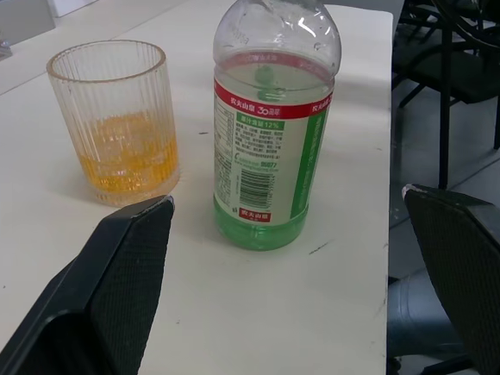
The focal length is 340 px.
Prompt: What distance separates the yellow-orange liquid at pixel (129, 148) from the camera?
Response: 21.9 centimeters

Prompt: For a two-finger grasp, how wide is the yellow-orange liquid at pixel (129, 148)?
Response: 6.4 centimeters

